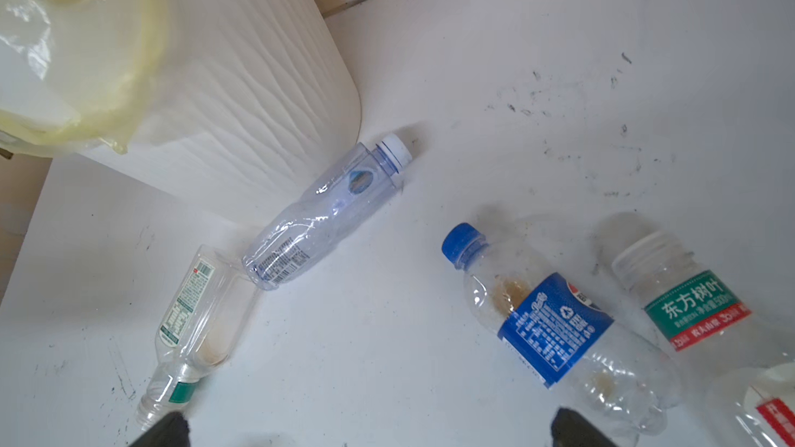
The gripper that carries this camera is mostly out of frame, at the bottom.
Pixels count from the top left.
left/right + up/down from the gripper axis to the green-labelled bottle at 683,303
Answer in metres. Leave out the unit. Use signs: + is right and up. [0.176, -0.039]
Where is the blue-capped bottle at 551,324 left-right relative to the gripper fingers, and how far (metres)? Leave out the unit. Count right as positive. 0.108
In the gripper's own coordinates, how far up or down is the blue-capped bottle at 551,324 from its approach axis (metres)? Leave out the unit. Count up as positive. -0.056
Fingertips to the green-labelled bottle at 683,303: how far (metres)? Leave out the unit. 0.208
